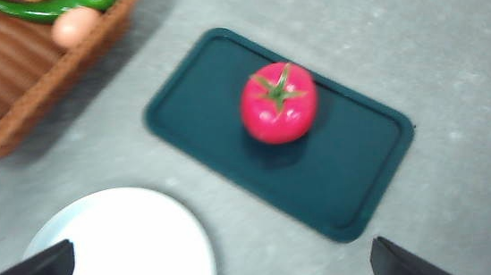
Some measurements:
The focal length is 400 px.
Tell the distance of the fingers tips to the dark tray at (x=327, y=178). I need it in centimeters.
31.5 cm
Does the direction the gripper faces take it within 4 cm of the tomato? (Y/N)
N
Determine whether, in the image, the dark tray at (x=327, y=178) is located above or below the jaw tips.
above
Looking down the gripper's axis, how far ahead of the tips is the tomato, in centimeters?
27.3 cm
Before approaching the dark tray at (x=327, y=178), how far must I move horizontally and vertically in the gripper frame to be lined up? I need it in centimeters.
10.9 cm to the right / 10.3 cm down
